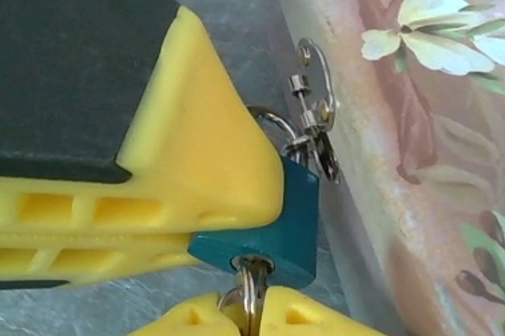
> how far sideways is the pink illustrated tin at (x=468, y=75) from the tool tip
right 1.6 inches
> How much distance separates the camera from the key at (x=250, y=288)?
3.6 inches
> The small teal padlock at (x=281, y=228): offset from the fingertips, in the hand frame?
right 0.1 inches, up 0.5 inches, forward 0.4 inches
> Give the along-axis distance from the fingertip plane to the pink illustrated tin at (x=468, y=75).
1.0 inches
